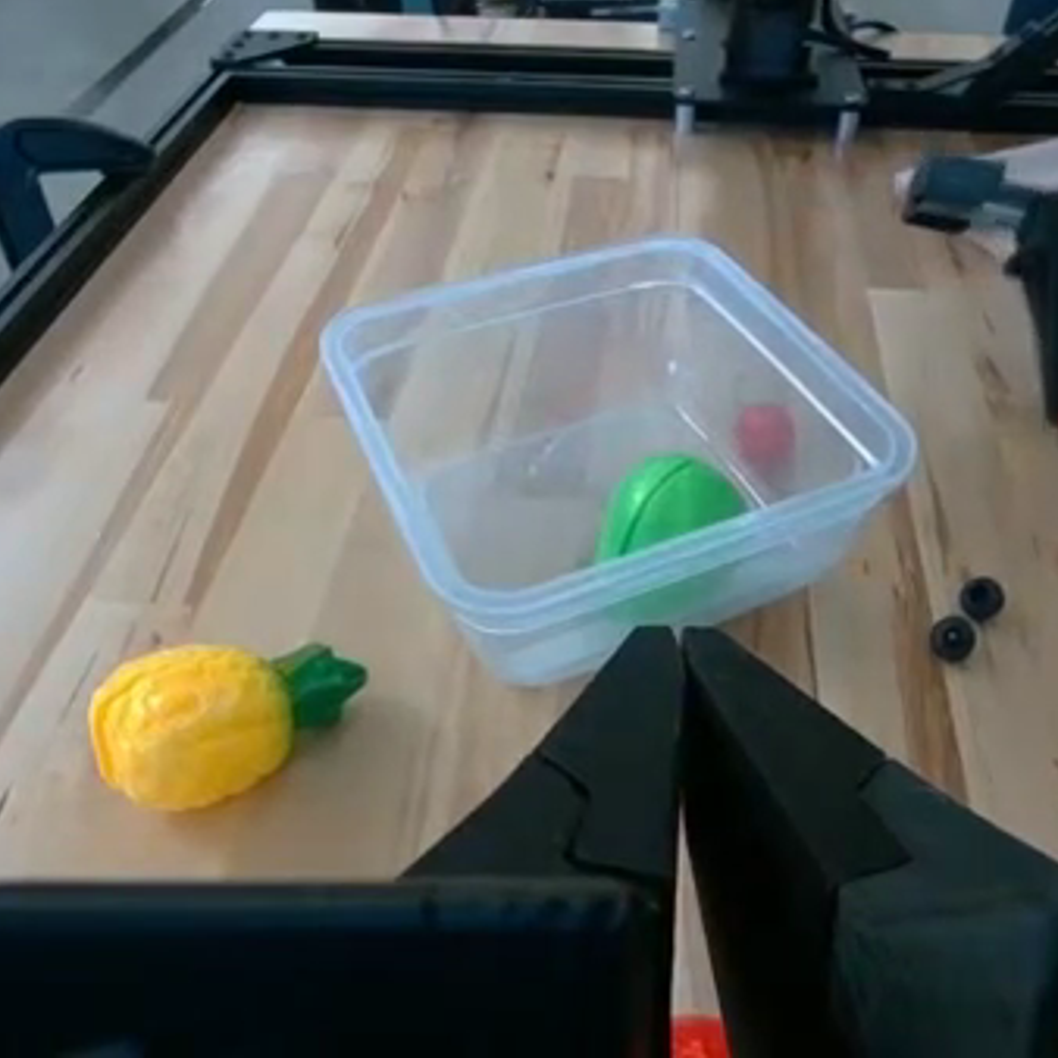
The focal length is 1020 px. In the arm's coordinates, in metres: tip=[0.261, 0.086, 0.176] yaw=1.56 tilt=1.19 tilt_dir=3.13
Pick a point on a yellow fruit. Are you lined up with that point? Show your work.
Yellow fruit: at (195, 724)
Going straight down, the gripper lands: below the picture
Error right in the picture ≈ -0.127 m
Error up in the picture ≈ 0.105 m
Picture right, in the arm's axes = (cos(yaw), sin(yaw)) = (cos(1.56), sin(1.56)) = (0.011, 1.000)
Picture up, in the arm's axes = (-sin(yaw), cos(yaw)) = (-1.000, 0.011)
Move = error right × picture right + error up × picture up = -0.127 × (0.011, 1.000) + 0.105 × (-1.000, 0.011) = (-0.106, -0.126) m
Goal = tip + move = (0.261, 0.086) + (-0.106, -0.126) = (0.155, -0.040) m
Distance to move = √((-0.106)² + (-0.126)²) = 0.165 m
Lined up (within 0.02 m)? 0.165 ≥ 0.02, so no
